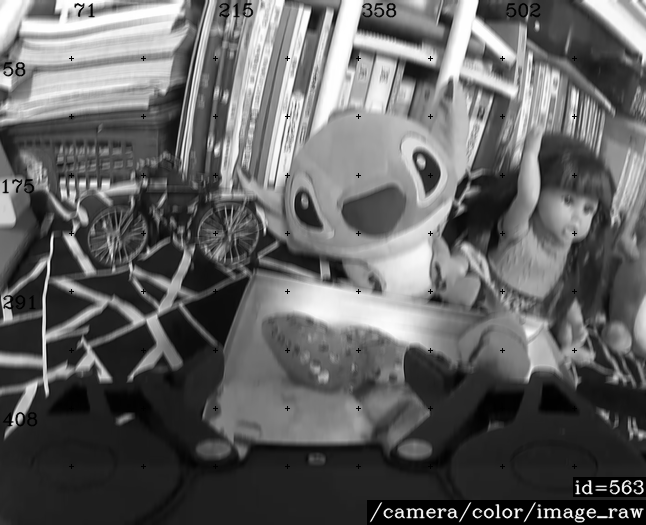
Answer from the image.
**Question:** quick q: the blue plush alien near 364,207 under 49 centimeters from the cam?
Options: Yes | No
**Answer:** Yes

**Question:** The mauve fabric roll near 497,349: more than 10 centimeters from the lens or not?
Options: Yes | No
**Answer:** Yes

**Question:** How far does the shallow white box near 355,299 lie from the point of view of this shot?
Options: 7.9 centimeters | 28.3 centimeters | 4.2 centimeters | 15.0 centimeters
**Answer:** 28.3 centimeters

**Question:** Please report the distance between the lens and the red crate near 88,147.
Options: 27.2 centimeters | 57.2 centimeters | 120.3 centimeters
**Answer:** 27.2 centimeters

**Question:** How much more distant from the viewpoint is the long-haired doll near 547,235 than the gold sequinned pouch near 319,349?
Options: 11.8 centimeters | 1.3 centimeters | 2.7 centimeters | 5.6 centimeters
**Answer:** 11.8 centimeters

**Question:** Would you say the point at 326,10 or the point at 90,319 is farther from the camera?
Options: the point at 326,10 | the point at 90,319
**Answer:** the point at 326,10

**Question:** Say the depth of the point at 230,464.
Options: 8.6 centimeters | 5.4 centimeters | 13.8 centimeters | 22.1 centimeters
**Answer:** 5.4 centimeters

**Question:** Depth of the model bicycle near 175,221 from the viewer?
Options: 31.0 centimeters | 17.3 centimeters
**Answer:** 31.0 centimeters

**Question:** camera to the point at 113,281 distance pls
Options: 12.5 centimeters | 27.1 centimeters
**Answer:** 27.1 centimeters

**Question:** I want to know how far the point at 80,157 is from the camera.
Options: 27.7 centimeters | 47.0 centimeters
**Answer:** 27.7 centimeters

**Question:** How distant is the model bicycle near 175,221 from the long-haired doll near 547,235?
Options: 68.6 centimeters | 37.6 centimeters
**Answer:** 37.6 centimeters

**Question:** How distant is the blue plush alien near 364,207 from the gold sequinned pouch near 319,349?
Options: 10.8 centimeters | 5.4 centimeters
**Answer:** 10.8 centimeters

